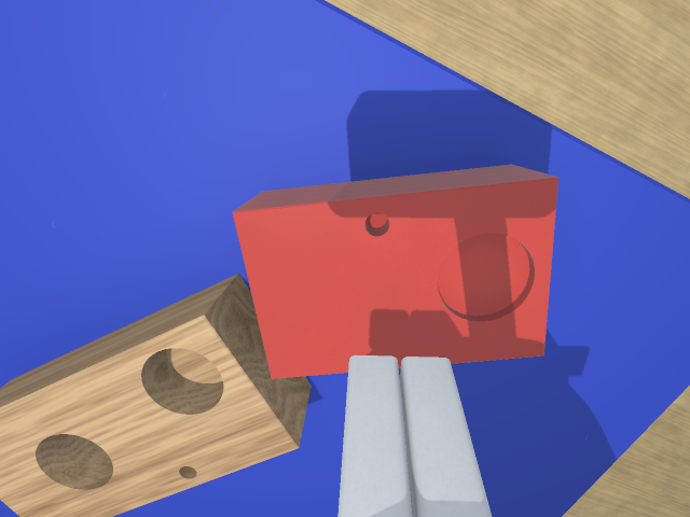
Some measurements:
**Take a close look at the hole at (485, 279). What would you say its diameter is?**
0.035m

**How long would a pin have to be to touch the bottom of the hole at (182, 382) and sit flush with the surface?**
0.019m

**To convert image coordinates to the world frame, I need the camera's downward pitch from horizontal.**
69°

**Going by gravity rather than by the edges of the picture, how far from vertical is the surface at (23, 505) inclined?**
90°

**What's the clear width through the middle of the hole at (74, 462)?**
0.034m

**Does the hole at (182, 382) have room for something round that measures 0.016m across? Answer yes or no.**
Yes

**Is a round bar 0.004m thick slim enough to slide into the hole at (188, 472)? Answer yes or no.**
Yes

